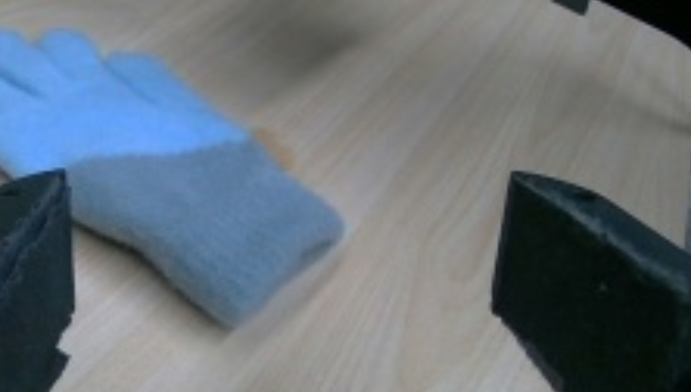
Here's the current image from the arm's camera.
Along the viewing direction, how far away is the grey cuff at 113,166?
approximately 18.5 centimetres

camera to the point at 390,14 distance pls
approximately 34.4 centimetres

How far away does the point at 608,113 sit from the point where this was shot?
approximately 34.8 centimetres

